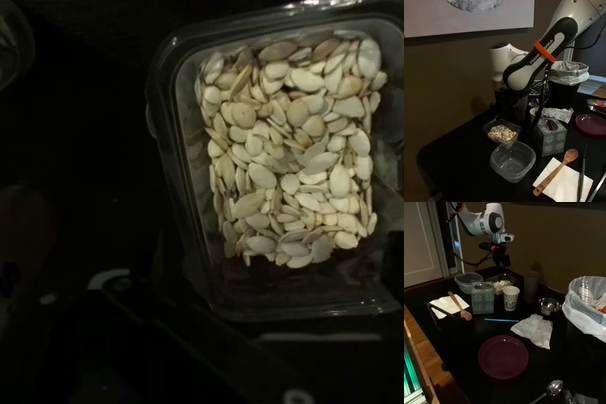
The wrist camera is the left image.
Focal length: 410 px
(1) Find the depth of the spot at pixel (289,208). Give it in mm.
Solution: roughly 278 millimeters
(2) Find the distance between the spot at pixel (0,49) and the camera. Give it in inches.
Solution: roughly 8.9 inches
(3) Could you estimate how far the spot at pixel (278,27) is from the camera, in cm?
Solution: roughly 20.8 centimeters
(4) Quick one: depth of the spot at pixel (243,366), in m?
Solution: roughly 0.077 meters
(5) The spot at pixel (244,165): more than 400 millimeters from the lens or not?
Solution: no
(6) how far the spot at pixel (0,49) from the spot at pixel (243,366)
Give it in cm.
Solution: roughly 22.2 centimeters
